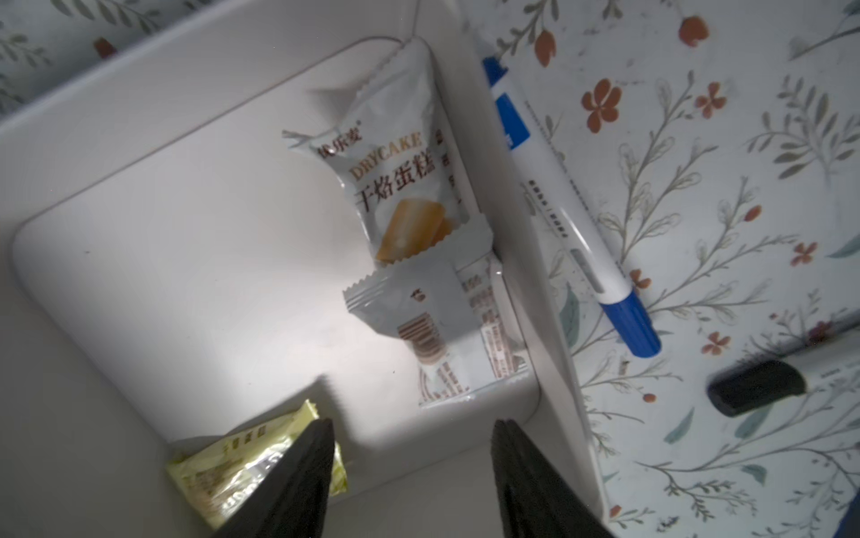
Calculate the tool-frame translation, excluding approach, that aligns the gripper with the blue-capped pen. In metres, please. Answer in JSON. Positive means right and up.
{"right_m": 0.060, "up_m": 0.054}
Robot, how far forward along the gripper's axis is the black cap from your fingertips, in metres? Answer in JSON.
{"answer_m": 0.053}
Tell me how much farther the gripper must advance to line up with the blue-capped pen. In metres, please. Answer in JSON.
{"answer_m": 0.051}
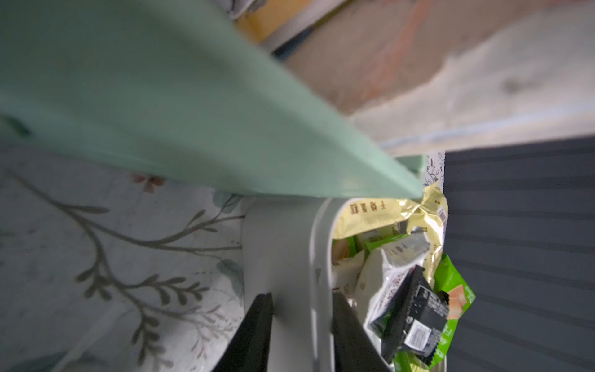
Calculate the tool-frame translation, excluding approach, that aligns the gripper with the storage box at column 318, row 257. In metres, please. Answer in JSON. Count right and up as positive.
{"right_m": 0.008, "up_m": 0.027}
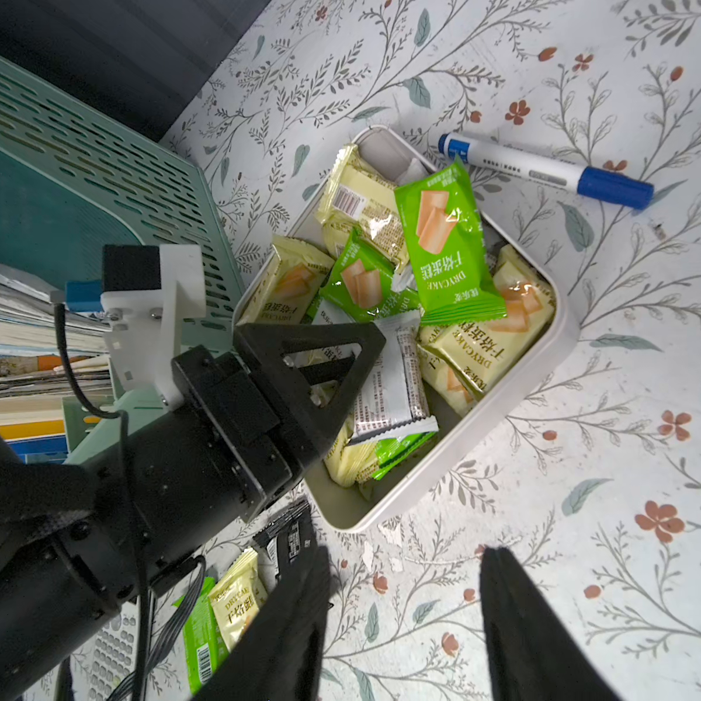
Calculate the tool-frame translation, excluding approach, that aligns the gripper with the blue marker at column 543, row 168. In metres, please. Answer in JSON. Positive means right and up.
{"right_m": 0.081, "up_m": 0.070}
